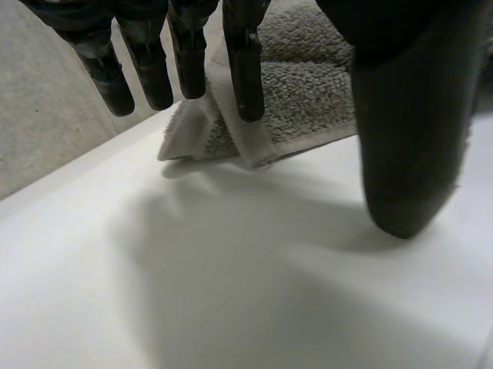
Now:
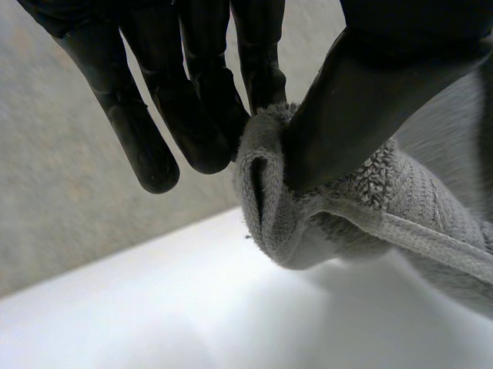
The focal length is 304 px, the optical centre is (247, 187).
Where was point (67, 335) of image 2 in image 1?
out of view
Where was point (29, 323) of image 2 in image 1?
out of view
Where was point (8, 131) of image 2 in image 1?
out of view
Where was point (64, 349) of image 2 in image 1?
out of view
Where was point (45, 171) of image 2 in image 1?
out of view
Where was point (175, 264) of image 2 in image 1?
out of view
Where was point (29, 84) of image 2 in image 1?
out of view
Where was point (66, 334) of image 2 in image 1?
out of view
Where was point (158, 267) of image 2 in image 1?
out of view
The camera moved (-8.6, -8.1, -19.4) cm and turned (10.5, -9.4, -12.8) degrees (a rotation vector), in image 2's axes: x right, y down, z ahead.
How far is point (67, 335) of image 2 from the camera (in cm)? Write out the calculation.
In image 1: out of view, so can't triangulate
Depth: about 39.3 cm
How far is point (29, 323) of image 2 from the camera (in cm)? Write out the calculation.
In image 1: out of view, so can't triangulate
Depth: about 44.6 cm
